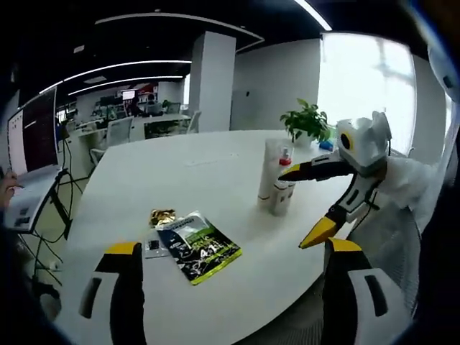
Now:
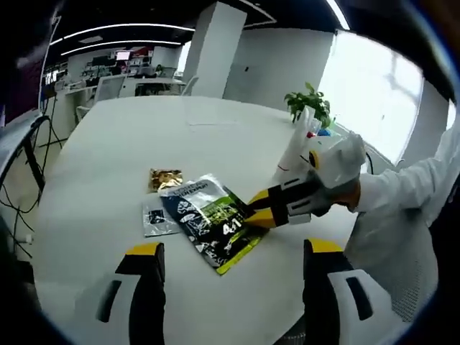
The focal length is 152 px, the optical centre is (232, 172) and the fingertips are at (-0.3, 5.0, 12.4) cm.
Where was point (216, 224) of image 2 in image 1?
[196, 249]
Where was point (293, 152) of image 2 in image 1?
[267, 181]
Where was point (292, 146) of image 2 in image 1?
[266, 175]
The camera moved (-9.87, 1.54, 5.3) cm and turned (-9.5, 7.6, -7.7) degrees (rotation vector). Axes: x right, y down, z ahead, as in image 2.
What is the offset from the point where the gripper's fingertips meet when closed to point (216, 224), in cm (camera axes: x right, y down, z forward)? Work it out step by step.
Match in image 1: (196, 249)
Lens distortion: too large to triangulate
Depth by eye ≈ 21.6 cm
Right of the camera ≈ -2.4 cm
Down from the camera ≈ 7.7 cm
From the fingertips = (right, down, depth) - fingertips = (-2.4, 7.7, 21.6) - (-0.3, 5.0, 12.4) = (-2.1, 2.7, 9.2) cm
Would the fingertips close on that exact spot? no
